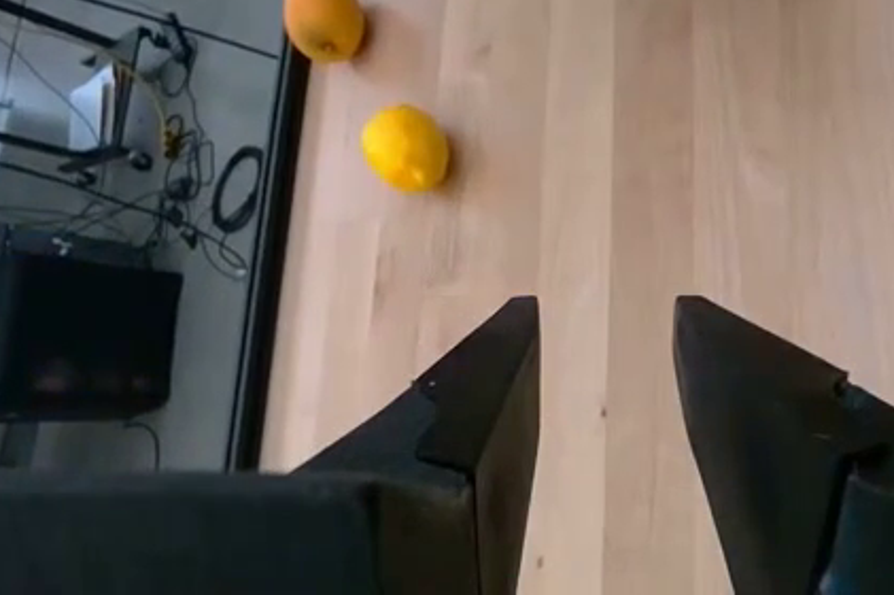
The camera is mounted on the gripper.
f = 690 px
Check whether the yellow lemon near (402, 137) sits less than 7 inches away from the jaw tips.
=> nope
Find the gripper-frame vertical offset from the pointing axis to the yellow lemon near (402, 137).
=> down: 1.6 inches
